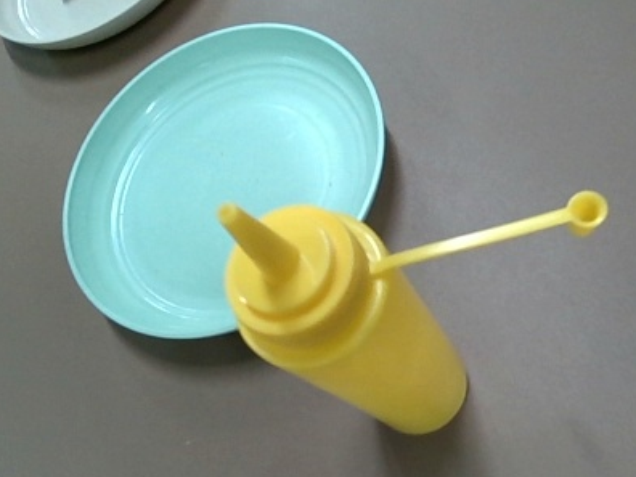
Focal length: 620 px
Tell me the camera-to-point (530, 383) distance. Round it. about 27 cm
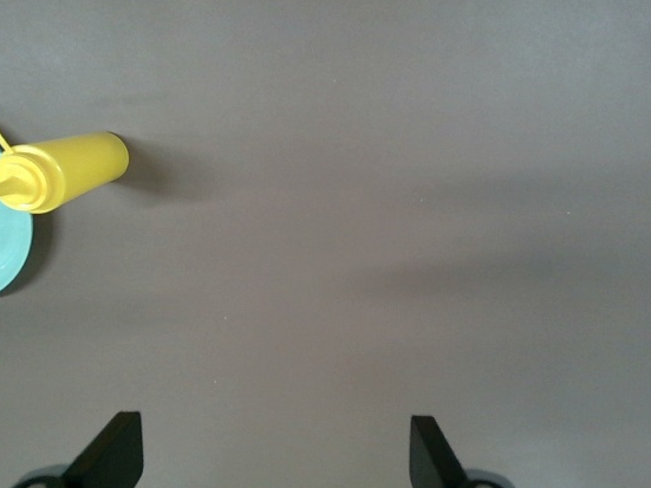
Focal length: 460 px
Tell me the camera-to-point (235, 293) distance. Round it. about 49 cm
